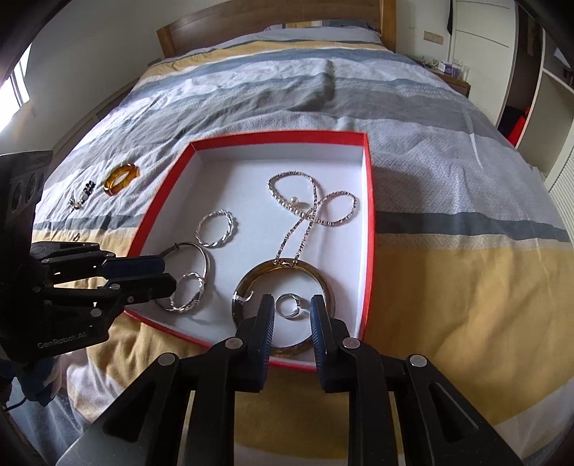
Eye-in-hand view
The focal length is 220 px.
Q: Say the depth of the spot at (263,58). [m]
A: About 0.687 m.
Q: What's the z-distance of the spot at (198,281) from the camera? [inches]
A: About 7.1 in.
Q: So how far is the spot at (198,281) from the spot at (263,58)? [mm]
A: About 968 mm.
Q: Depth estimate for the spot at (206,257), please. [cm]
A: About 19.1 cm.
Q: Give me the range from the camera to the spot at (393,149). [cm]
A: About 22.9 cm.
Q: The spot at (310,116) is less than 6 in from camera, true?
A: No.
